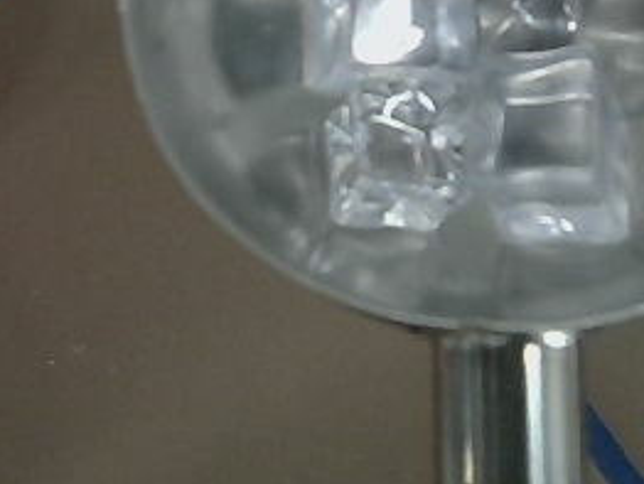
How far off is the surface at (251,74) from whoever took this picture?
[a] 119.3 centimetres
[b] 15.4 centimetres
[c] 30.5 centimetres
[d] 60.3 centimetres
b
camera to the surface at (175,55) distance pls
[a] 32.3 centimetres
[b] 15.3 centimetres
b
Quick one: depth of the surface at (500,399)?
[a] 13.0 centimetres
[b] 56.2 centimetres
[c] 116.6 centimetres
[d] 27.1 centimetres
a
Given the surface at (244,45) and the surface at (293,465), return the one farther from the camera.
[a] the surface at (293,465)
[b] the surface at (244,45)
a
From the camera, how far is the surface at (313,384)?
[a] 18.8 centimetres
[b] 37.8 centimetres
b
